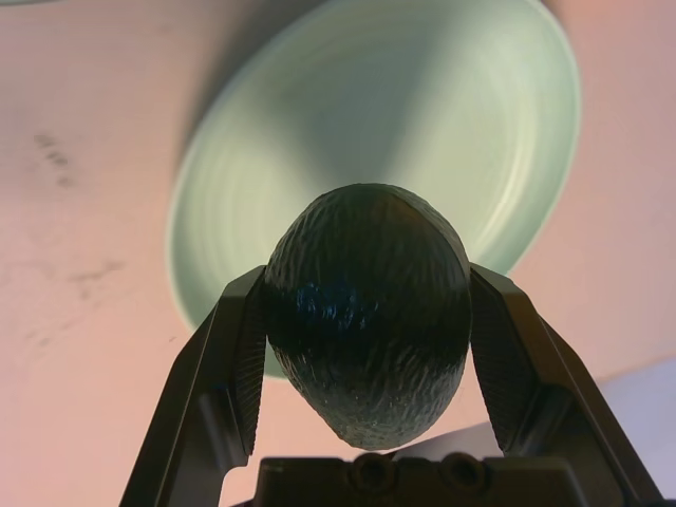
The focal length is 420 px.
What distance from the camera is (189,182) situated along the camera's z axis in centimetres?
15.5

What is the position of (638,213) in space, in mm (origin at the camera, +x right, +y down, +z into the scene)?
(215, -28, 289)

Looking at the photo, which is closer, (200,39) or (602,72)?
(200,39)

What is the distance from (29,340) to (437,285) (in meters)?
0.17

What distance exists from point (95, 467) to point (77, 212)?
177 millimetres

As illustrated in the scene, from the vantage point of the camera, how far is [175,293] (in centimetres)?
18.4

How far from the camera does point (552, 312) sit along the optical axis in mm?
334

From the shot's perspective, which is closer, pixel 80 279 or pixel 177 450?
pixel 177 450

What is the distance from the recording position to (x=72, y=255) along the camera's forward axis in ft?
0.52

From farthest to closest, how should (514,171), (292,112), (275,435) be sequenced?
(275,435) → (514,171) → (292,112)

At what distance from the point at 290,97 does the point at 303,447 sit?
0.27 meters

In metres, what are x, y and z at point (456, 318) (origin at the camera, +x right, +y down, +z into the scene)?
(0.029, 0.015, 0.096)

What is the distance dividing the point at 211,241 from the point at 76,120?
0.07 m

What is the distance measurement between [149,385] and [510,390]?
18.9 cm

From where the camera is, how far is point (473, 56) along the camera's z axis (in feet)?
0.53

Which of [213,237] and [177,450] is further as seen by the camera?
[213,237]

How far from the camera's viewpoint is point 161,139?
0.14 meters

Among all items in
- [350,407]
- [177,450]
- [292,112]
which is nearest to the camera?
[177,450]

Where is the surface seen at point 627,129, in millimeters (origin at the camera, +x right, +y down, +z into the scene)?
(164, -69, 228)

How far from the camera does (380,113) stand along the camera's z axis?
0.546 ft

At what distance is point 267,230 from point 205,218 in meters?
0.03

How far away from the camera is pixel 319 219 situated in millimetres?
101

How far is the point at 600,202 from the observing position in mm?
263
